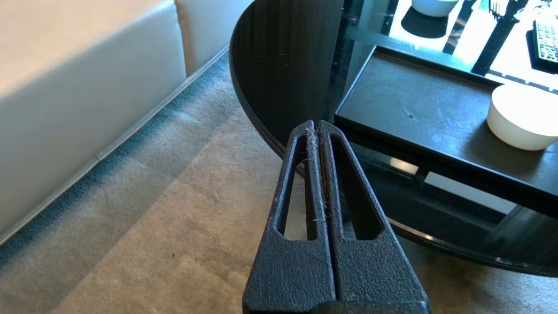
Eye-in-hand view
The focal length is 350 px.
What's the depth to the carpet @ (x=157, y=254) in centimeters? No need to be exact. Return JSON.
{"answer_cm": 86}
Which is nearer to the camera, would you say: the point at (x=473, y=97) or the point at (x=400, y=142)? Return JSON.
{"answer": "point at (x=400, y=142)"}
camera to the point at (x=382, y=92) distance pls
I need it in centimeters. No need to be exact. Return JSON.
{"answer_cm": 61}
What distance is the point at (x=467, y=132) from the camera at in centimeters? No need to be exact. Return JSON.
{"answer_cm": 55}
